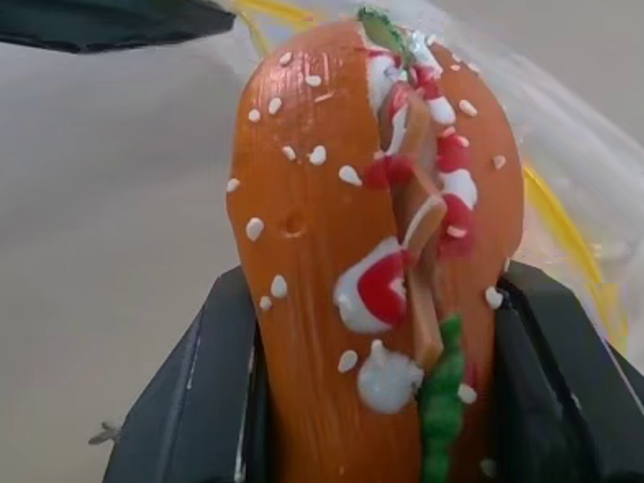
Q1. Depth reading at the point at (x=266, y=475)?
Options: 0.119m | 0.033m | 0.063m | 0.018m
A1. 0.063m

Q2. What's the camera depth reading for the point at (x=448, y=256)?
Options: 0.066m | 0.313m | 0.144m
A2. 0.066m

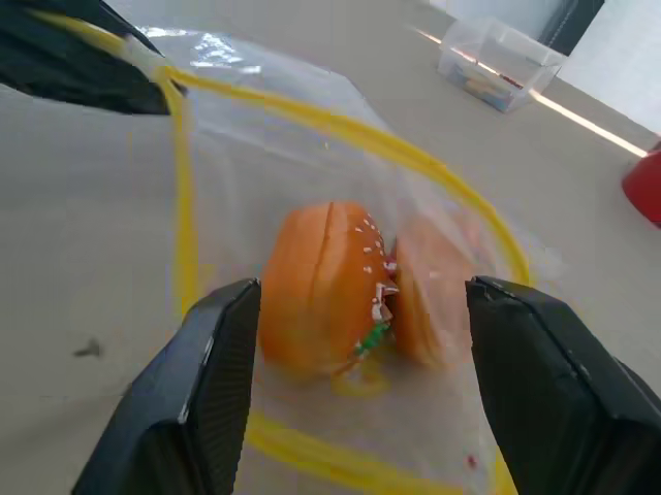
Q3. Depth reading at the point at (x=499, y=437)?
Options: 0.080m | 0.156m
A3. 0.080m

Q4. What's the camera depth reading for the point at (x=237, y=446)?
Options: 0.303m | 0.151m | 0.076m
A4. 0.076m

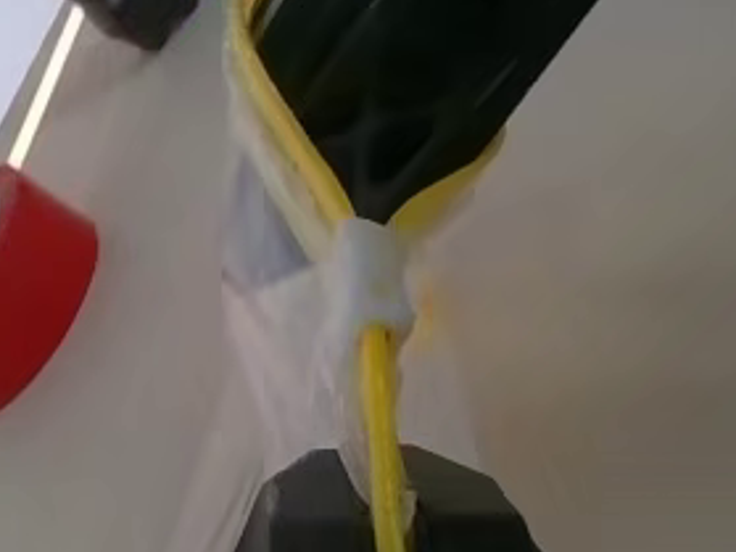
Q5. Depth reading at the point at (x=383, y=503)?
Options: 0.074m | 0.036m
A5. 0.074m

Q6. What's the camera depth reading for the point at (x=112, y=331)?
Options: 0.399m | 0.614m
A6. 0.399m

